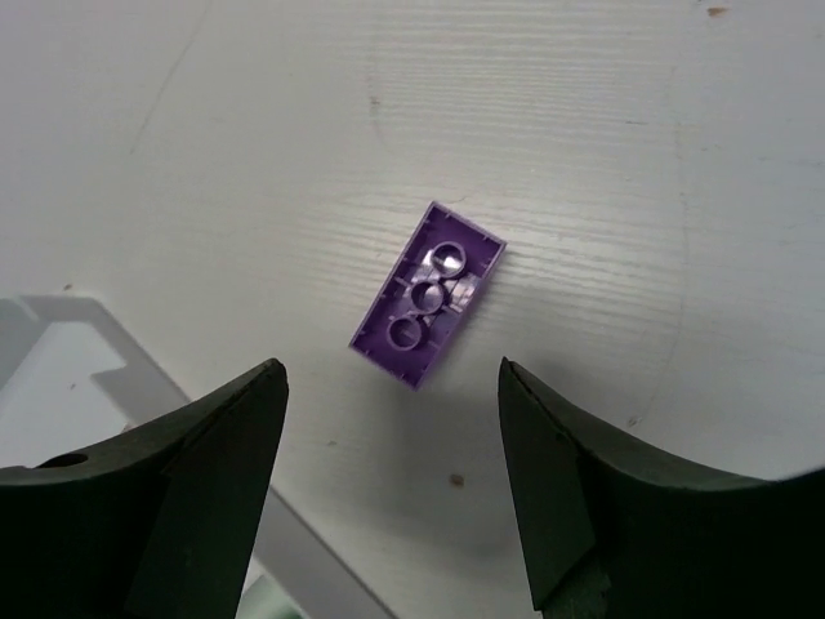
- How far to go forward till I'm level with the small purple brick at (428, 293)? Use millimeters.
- I'd say 47 millimeters.
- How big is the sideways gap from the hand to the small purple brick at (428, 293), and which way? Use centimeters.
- For the small purple brick at (428, 293): 1.2 centimeters to the right.
